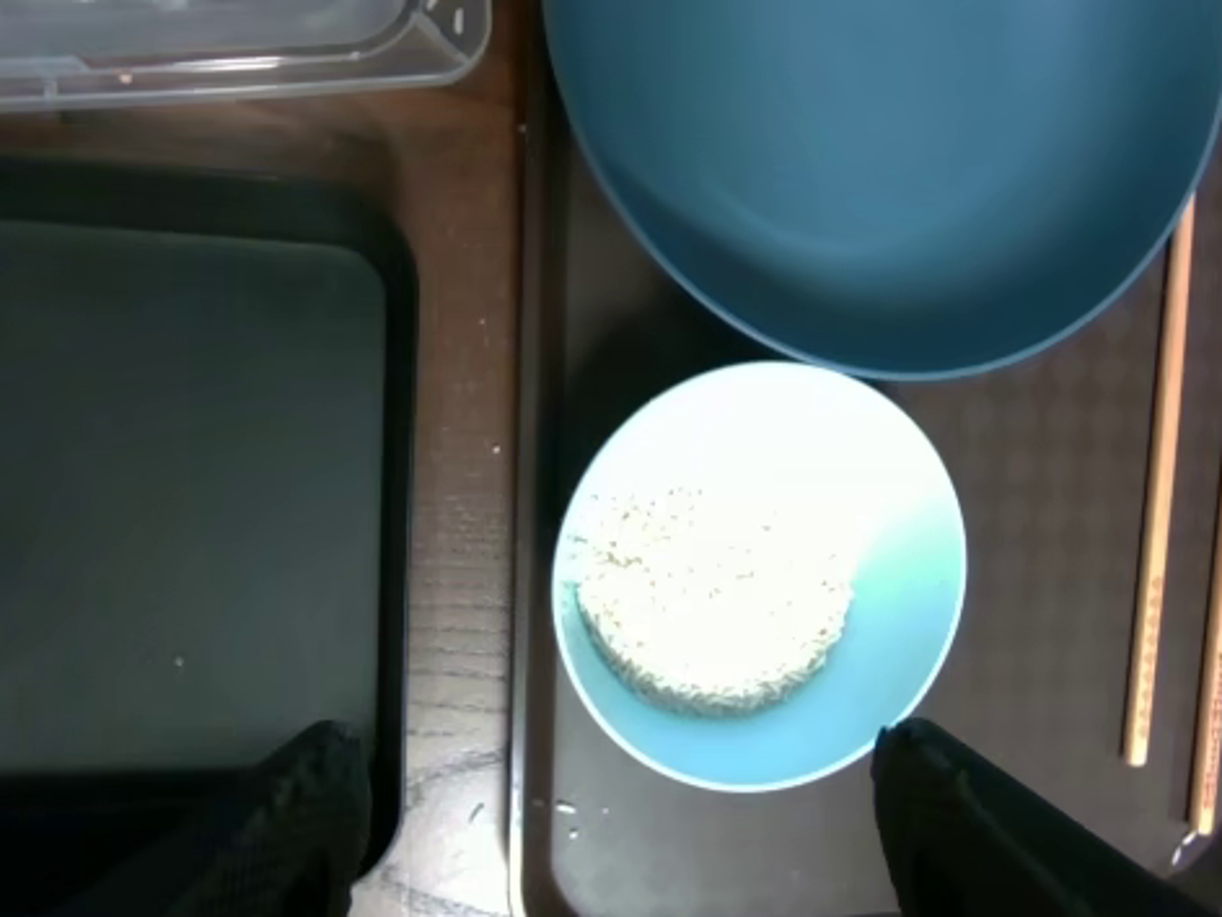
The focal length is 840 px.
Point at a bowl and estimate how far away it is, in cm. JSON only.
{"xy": [772, 436], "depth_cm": 25.4}
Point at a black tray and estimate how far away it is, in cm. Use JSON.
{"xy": [99, 345], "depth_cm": 23.1}
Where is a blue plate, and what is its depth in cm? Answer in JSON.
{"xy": [899, 169], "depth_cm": 27.2}
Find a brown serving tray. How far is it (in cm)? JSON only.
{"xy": [645, 853], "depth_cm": 28.2}
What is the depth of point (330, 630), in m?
0.252
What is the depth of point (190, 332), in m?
0.235
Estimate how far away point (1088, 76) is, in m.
0.264
